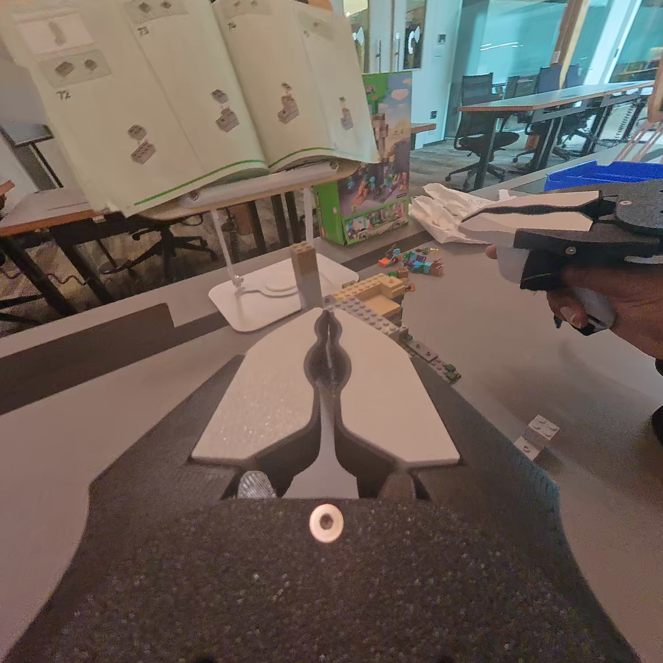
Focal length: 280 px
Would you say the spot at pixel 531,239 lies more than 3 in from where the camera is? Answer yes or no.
Yes
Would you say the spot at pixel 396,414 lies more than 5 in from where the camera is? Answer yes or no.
No
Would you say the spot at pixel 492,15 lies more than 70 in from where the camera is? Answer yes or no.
Yes
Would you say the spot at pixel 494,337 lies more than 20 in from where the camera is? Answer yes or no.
No
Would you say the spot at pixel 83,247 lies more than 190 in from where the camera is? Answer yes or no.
No
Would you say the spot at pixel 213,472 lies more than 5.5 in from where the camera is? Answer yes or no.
No
